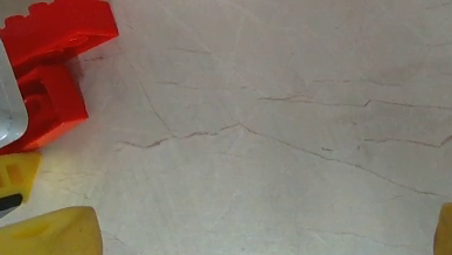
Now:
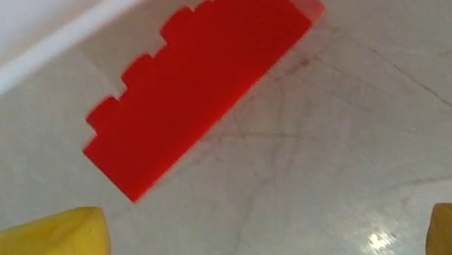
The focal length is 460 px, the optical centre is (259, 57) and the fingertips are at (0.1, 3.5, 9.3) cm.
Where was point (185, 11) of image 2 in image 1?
[43, 3]
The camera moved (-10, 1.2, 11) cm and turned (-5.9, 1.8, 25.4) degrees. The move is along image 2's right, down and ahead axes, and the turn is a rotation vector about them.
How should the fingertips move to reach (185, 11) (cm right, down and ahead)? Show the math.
Match in image 1: (43, 3)
Lens distortion: small
Corrected for the turn = (43, 3) rotated by (5.9, -1.8, -25.4) degrees = (11, 59)
Disparity in x = 11 − 185 = -174 px
Pixels from centre = 11 − 259 = -248 px
Depth = (focal length × move right − pixels from centre × move ahead) / disparity = (460 × (-10) − (-248) × 11) / (-174) = (-4600 − (-2728)) / (-174) = -1872 / (-174) = 10.8 cm
Right of the camera = (x − centre x) × depth / focal length = (185 − 259) × 10.8 / 460 = -1.7 cm
Down from the camera = (y − centre y) × depth / focal length = (11 − 57) × 10.8 / 460 = -1.1 cm
From the fingertips = (right, down, depth) − fingertips = (-1.7, -1.1, 10.8) − (0.1, 3.5, 9.3) = (-1.8, -4.6, 1.5) cm
Between the fingers? no
